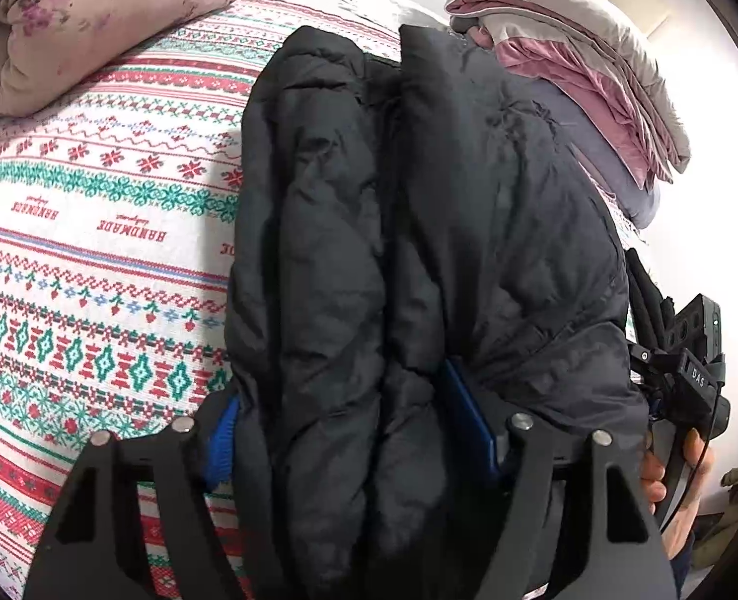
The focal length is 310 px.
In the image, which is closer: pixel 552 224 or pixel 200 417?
pixel 200 417

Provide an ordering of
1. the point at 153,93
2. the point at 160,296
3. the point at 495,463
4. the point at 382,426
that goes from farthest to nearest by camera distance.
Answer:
the point at 153,93
the point at 160,296
the point at 382,426
the point at 495,463

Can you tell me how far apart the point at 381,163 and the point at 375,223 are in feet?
0.09

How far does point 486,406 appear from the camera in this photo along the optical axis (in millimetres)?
81

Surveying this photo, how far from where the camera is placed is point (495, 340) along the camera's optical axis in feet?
0.34

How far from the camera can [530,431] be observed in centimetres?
6.8

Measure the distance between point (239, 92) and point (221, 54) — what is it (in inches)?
2.70

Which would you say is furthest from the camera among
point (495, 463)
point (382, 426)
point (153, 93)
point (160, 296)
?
point (153, 93)

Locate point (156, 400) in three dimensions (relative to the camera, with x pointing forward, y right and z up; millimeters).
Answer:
(95, -83, -41)

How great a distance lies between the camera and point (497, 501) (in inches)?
2.36

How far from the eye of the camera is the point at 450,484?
0.265 ft

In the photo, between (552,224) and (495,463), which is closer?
(495,463)

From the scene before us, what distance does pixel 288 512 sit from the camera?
71mm

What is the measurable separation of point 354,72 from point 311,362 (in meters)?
0.13

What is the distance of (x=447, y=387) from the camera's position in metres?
0.10

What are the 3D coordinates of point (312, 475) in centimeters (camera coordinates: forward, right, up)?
(7.4, -1.5, -4.9)

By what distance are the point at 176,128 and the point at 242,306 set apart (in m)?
0.14

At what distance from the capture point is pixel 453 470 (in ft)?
0.28

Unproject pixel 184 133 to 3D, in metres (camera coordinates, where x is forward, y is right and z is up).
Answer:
(0.139, -0.109, 0.099)

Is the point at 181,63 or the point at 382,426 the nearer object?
the point at 382,426

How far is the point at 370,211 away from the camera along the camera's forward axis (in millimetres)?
104

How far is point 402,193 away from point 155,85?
0.20 metres

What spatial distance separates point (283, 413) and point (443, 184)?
8.9 cm
